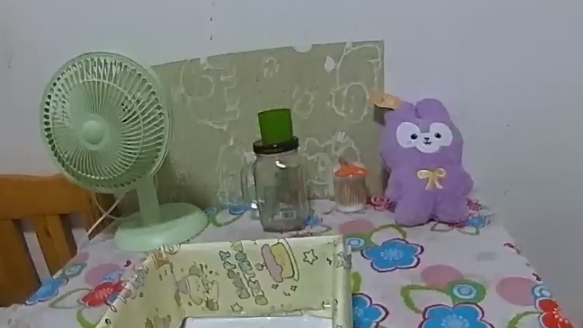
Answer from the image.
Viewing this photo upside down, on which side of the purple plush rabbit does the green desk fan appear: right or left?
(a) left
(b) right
(b)
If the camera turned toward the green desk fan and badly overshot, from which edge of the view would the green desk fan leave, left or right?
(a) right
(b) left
(a)
